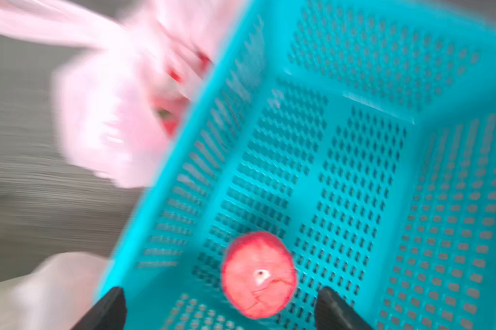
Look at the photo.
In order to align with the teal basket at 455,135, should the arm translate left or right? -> right
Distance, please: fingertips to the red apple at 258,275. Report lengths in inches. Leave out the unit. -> 5.2
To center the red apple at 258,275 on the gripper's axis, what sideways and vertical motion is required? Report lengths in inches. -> right: 1.0, down: 3.8
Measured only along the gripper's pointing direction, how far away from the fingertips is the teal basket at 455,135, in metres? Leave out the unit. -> 0.179
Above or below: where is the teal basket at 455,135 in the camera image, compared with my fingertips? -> above
